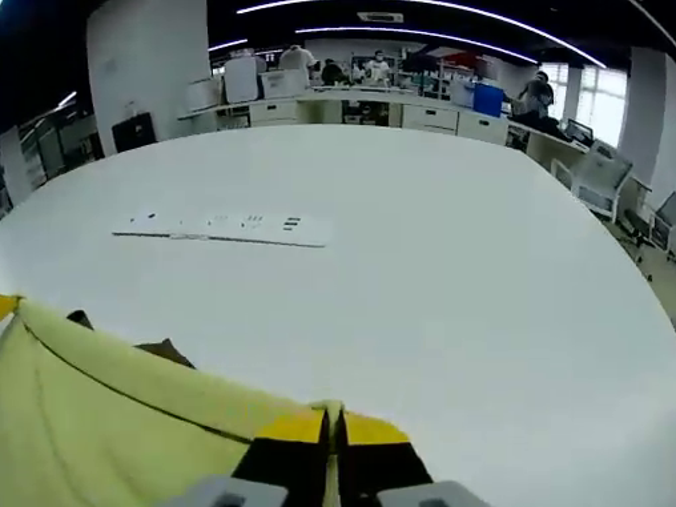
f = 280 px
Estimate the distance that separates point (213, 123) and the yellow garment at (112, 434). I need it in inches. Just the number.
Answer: 113.8
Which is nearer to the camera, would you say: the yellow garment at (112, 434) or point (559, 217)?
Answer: yellow garment at (112, 434)
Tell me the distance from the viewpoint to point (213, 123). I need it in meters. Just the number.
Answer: 2.370
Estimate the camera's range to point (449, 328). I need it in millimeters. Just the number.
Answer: 169
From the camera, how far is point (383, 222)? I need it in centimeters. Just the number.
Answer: 28.0
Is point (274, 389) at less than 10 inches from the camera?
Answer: Yes
